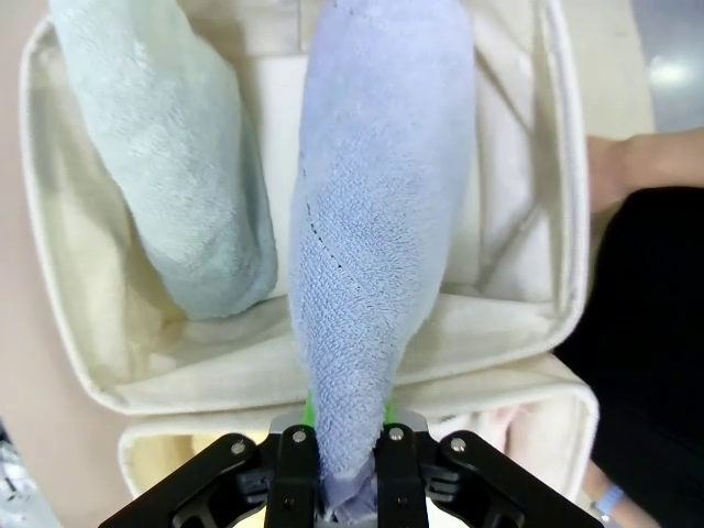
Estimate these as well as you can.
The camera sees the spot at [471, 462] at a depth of 8.9 cm.
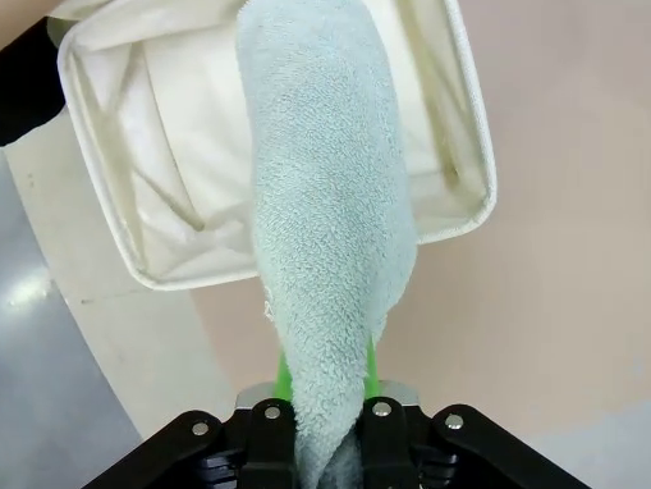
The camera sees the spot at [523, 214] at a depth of 42.3 cm.
